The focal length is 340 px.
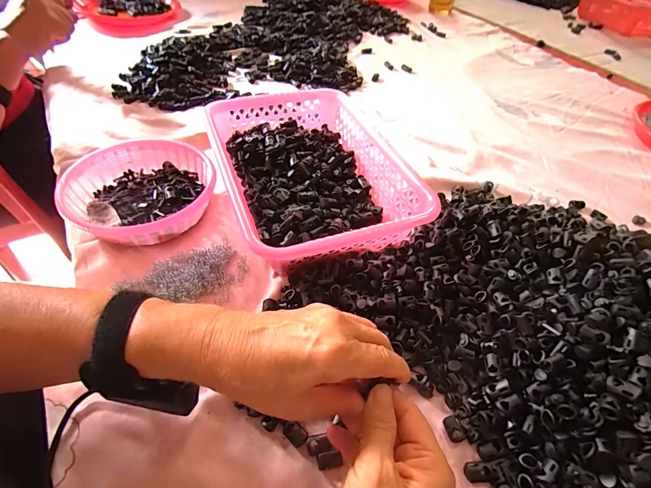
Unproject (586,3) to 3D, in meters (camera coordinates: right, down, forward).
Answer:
(0.891, -0.820, 1.172)

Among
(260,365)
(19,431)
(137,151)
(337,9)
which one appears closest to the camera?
(260,365)

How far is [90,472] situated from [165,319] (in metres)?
0.15

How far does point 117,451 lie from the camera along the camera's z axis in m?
0.27

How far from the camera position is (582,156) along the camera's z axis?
1.955 ft

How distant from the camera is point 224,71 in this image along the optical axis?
712mm

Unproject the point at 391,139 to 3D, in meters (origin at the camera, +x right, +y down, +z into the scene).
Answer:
(0.114, -0.182, 0.595)

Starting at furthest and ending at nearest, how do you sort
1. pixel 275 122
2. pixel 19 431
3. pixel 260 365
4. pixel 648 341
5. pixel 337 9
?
pixel 337 9 → pixel 275 122 → pixel 19 431 → pixel 648 341 → pixel 260 365

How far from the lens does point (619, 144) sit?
2.081 feet

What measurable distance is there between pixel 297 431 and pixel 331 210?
24.3cm

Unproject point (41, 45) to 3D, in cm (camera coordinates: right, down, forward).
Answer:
(-41.6, -29.1, 50.4)

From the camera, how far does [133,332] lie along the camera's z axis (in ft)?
0.71

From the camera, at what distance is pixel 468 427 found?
0.957ft

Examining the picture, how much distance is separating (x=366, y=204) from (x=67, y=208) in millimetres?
350

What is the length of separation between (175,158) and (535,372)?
1.592 feet

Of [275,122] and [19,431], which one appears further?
[275,122]

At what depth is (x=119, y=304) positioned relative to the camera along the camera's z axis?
23.4 centimetres

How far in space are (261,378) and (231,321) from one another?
1.77 inches

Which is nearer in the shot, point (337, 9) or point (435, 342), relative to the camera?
point (435, 342)

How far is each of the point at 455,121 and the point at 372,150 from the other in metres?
0.27

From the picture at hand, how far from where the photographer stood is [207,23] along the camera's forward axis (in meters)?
0.88

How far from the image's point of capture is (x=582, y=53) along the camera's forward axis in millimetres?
956

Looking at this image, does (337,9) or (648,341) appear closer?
(648,341)
